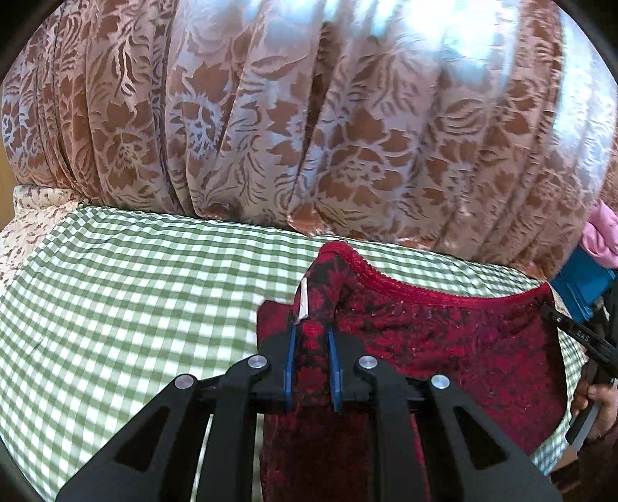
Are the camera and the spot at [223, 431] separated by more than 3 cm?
Yes.
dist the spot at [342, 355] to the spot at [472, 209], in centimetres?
49.9 cm.
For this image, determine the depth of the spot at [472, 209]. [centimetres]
41.6 cm.
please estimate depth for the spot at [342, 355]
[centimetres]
8.3 cm.
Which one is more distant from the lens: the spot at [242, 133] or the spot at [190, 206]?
The spot at [190, 206].
